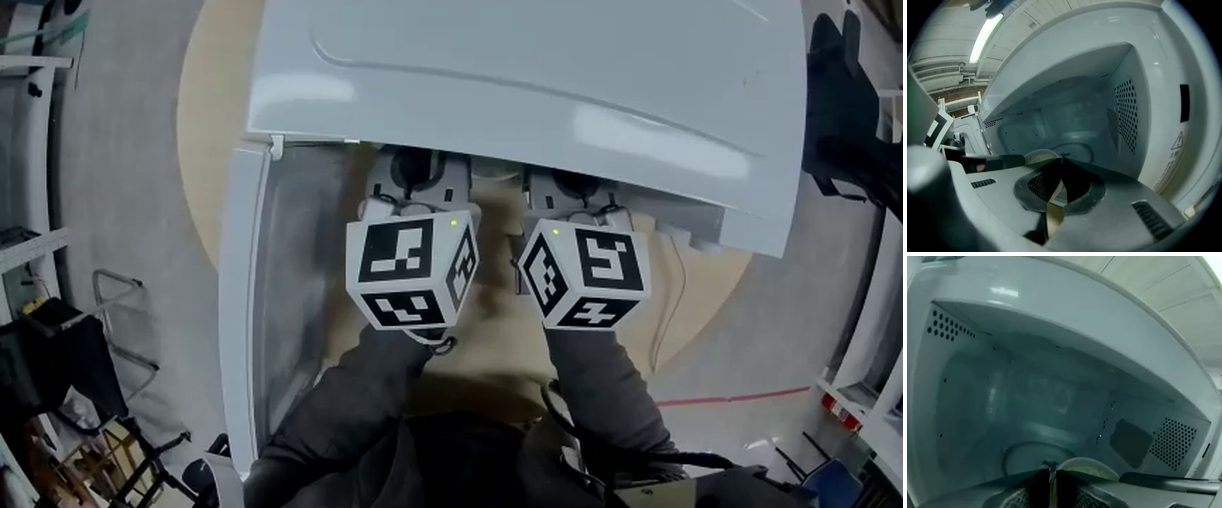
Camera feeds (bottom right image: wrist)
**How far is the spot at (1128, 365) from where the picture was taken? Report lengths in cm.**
around 7.9 cm

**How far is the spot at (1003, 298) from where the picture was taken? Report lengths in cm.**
around 5.3 cm

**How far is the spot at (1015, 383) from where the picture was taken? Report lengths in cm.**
around 30.3 cm

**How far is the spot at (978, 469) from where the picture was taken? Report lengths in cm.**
around 12.4 cm

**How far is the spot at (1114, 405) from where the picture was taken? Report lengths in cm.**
around 32.3 cm

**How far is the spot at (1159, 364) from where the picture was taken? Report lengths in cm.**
around 7.3 cm

